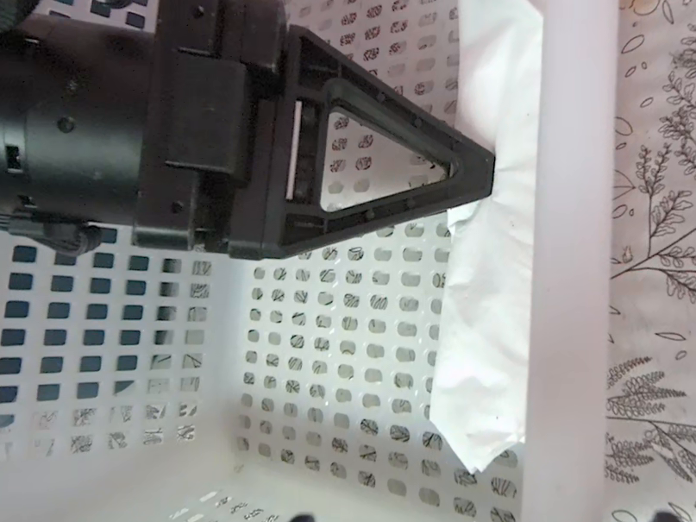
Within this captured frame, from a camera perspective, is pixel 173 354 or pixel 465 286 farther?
pixel 173 354

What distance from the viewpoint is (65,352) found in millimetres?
285

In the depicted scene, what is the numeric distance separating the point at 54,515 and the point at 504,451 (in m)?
0.19

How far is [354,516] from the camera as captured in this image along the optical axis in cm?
24.8

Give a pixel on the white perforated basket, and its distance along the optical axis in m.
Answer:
(569, 163), 0.103 m

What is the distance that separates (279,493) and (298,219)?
0.15 meters

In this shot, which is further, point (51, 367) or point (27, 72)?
point (51, 367)

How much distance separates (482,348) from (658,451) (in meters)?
0.06

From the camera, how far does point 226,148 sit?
159 millimetres

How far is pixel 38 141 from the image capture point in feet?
0.55

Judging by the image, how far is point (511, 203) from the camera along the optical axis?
18.2 cm

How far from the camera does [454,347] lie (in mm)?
197

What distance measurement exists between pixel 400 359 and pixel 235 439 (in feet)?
0.36

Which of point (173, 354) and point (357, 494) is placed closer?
point (357, 494)

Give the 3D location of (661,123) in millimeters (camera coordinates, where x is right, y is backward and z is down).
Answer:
(106, -176, -43)

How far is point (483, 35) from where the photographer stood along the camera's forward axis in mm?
185

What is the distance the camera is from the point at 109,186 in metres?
0.17

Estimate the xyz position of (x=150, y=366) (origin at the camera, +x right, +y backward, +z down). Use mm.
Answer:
(-87, -306, 45)
